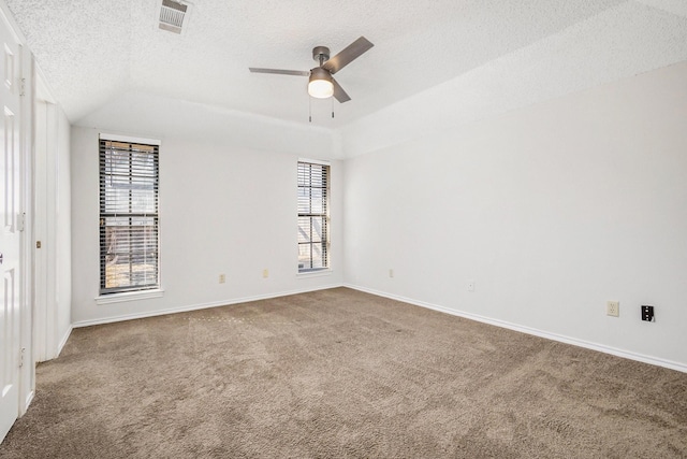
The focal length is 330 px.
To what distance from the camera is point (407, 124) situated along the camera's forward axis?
165 inches

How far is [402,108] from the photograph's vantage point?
396 centimetres

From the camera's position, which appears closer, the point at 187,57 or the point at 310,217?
the point at 187,57

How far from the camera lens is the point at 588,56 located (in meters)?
2.58

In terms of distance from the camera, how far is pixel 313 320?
3.73 m

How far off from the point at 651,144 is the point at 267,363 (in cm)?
346

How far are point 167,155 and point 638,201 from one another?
4.81 metres

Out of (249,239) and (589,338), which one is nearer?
(589,338)

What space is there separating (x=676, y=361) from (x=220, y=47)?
13.9ft

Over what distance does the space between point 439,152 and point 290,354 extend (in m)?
2.94

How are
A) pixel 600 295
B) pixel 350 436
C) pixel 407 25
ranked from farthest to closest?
pixel 600 295 > pixel 407 25 > pixel 350 436

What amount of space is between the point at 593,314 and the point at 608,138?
1516 mm

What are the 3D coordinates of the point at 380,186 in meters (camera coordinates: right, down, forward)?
(0.57, -0.66, 4.98)

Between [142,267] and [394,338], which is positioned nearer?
[394,338]

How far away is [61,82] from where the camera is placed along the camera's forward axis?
247 cm

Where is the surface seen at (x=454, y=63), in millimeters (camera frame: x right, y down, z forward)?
(980, -1459, 2875)

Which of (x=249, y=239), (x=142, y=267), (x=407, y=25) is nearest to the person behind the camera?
(x=407, y=25)

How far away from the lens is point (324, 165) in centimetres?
550

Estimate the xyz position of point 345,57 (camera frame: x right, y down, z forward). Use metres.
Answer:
(0.01, -1.24, 2.35)

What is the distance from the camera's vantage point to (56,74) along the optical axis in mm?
2330

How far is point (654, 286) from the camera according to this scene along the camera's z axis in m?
2.53

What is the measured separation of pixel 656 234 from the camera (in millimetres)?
2516

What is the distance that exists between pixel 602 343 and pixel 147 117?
5.05 meters
